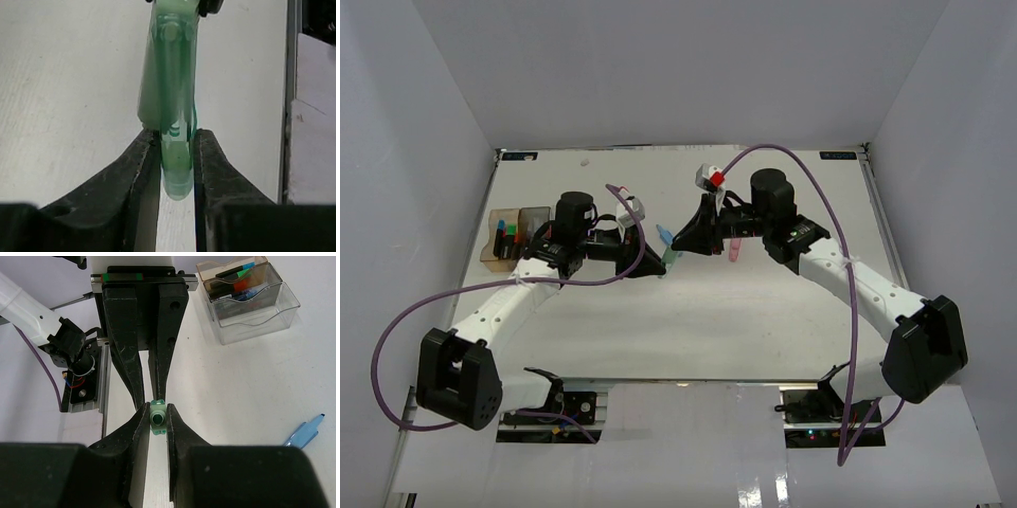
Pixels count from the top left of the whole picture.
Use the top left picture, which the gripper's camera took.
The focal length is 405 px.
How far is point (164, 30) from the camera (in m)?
0.104
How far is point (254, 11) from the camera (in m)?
0.474
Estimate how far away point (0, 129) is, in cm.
32.3
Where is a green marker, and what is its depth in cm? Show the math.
Position in the image: (169, 64)
Edges: (150, 23), (197, 27)
Apparent size = sqrt((197 - 150)^2 + (27 - 23)^2) = 47 px
Physical size: about 1.2 cm
Depth = focal length * physical size / apparent size = 405 * 1.2 / 47 = 10.3 cm
